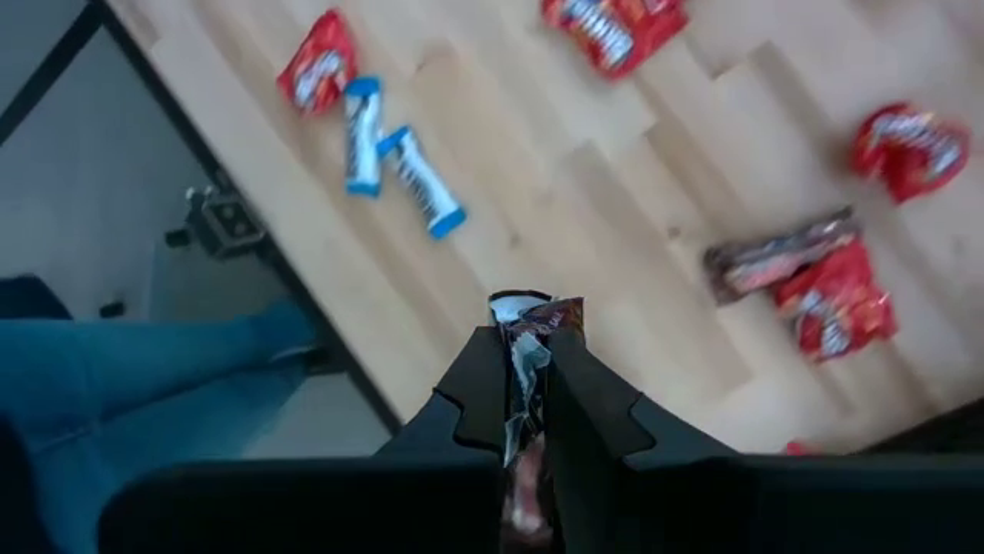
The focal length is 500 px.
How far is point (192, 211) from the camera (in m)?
0.41
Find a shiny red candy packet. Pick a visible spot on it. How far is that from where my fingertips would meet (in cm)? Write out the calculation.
Where the fingertips would meet: pixel (537, 358), depth ≈ 10.9 cm
Shiny red candy packet: pixel (910, 153), depth ≈ 30.3 cm
Ahead = object depth - fingertip depth = 30.3 - 10.9 = 19.4 cm
Right of the fingertips ≈ 24.8 cm
Down from the fingertips ≈ -9.2 cm
Total distance = √(ahead² + right² + down²) = √(19.4² + 24.8² + (-9.2)²) = 32.8 cm
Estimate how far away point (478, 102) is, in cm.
38.5
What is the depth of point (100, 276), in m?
1.62
